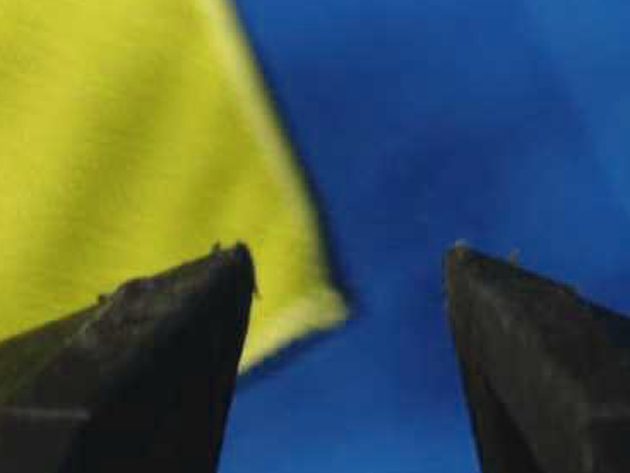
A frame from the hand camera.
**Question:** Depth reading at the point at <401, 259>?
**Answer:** ~0.219 meters.

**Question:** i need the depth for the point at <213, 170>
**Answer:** ~0.222 meters.

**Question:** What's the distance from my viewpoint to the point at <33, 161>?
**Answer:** ~0.218 meters.

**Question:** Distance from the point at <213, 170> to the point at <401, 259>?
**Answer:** ~0.041 meters.

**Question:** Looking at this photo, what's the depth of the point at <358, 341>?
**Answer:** ~0.217 meters.

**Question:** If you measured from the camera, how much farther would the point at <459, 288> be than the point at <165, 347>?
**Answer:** ~0.036 meters.

